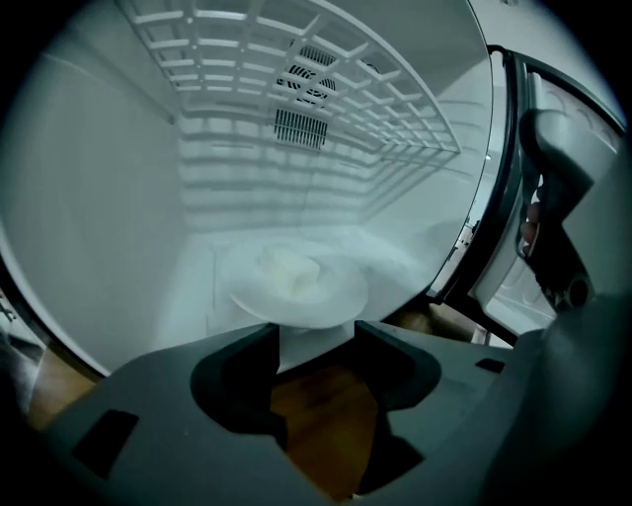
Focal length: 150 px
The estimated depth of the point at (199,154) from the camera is 14.2 centimeters.
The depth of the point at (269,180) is 20.8 centimeters.
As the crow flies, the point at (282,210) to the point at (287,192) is 3.3 centimeters.
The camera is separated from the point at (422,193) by 22.0 centimeters.
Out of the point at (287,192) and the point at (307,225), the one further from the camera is the point at (307,225).
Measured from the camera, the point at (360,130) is 22.2 centimeters away.
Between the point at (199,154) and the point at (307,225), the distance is 20.8 centimeters.
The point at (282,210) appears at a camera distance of 24.5 centimeters.
